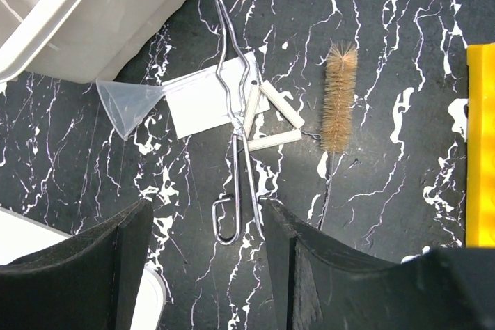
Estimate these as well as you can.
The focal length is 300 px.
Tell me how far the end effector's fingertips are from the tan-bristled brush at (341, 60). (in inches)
~7.8 inches
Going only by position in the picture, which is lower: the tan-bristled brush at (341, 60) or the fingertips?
the fingertips
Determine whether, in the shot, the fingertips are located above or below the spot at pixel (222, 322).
above
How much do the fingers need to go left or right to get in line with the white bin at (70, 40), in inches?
3.9 inches to the left
